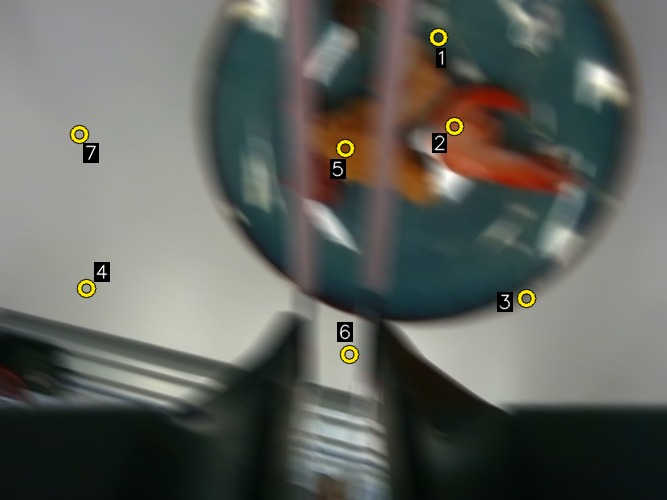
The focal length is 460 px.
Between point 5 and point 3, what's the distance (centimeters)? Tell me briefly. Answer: Roughly 15.9 centimeters in a straight line.
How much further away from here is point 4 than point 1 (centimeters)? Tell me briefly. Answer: 16.4 centimeters, approximately.
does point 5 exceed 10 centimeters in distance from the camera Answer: yes
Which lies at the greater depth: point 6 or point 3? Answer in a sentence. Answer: That's point 6.
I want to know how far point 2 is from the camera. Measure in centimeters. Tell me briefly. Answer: Around 23.5 centimeters.
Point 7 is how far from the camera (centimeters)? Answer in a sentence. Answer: I'd estimate 30.7 centimeters.
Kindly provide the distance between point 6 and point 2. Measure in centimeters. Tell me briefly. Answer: Around 19.6 centimeters.
